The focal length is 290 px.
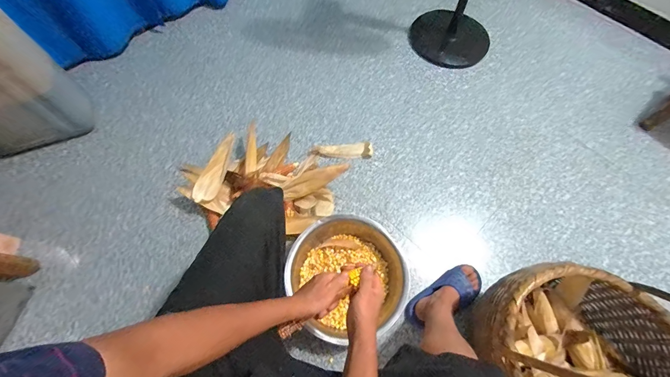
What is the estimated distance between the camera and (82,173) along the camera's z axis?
970 millimetres

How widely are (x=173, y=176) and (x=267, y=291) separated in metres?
0.67

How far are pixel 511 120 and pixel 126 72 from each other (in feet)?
4.99

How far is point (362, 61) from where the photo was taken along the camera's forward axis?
1.24 metres

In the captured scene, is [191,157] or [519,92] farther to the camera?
[519,92]

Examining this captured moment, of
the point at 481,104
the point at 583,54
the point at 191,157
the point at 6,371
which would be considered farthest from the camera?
the point at 583,54

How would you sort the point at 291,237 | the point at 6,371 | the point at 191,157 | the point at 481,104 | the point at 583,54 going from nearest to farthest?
the point at 6,371
the point at 291,237
the point at 191,157
the point at 481,104
the point at 583,54

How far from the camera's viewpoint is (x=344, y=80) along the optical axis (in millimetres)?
1197

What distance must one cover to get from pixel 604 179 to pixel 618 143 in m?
0.19

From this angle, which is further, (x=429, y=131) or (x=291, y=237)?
(x=429, y=131)

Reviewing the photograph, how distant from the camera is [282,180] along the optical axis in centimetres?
92.8

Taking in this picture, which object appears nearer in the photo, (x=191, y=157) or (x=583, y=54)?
(x=191, y=157)

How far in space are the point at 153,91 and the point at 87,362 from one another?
3.667 feet

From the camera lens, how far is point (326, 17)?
4.308 ft

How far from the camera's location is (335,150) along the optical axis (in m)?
1.06

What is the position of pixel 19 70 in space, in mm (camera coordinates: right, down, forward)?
(-887, -332, 816)

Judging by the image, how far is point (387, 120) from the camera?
1125mm

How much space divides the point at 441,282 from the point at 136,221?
3.154 ft

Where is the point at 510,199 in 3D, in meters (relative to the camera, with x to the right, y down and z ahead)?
(0.608, 0.038, 1.005)

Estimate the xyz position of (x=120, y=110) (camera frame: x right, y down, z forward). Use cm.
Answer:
(-80.4, -29.4, 108.9)

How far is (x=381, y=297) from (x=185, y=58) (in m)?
1.20

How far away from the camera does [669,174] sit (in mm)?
1059

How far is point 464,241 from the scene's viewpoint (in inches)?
37.49
